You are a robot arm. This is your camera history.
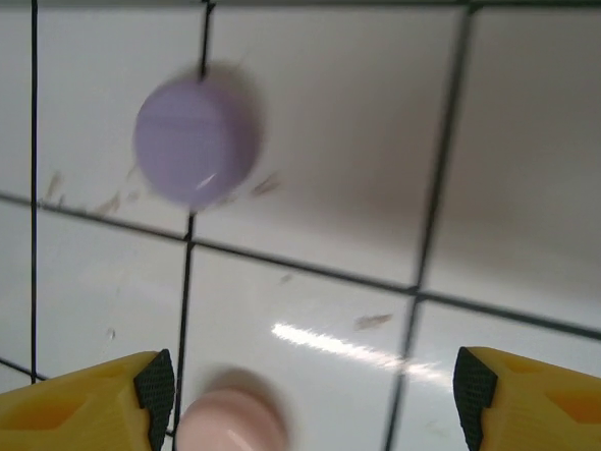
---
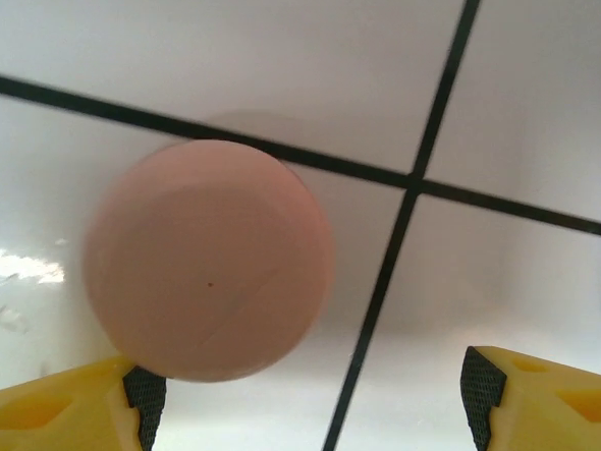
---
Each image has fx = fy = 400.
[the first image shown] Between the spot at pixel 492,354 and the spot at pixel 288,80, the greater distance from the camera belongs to the spot at pixel 288,80.
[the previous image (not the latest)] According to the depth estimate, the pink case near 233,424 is 169 millimetres from the camera.
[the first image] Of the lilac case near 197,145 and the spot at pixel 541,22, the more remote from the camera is the lilac case near 197,145.
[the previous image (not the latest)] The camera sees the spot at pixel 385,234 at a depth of 148 millimetres.
